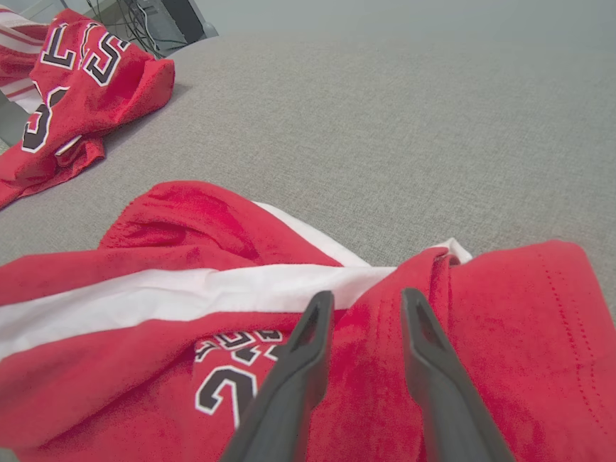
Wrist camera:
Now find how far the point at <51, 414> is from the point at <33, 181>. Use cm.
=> 28.1 centimeters.
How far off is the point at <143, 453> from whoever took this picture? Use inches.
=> 5.4 inches.
